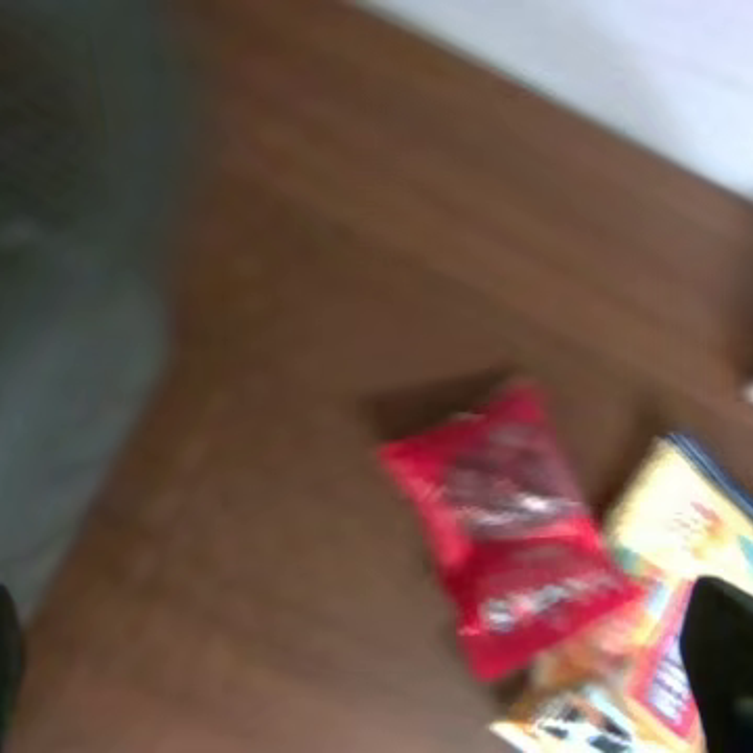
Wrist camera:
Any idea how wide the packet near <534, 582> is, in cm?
Roughly 10 centimeters.
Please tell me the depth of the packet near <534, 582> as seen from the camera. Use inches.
Its depth is about 16 inches.
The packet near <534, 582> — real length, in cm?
Estimated 14 centimeters.
